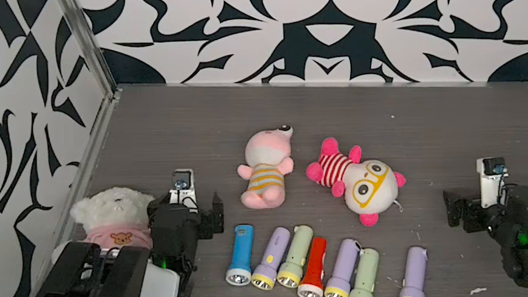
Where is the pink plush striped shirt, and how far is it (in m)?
(270, 158), 0.995 m
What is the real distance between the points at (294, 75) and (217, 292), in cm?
60.5
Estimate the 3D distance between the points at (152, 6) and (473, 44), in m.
0.799
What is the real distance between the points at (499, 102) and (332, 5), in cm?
52.7
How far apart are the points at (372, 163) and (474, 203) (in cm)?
22.9
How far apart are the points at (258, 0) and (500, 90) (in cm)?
68.8
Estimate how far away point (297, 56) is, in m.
1.205
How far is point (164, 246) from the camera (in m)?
0.724
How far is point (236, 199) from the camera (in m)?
0.960
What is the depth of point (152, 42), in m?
1.165
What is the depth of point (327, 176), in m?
0.996
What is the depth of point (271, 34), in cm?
114.5
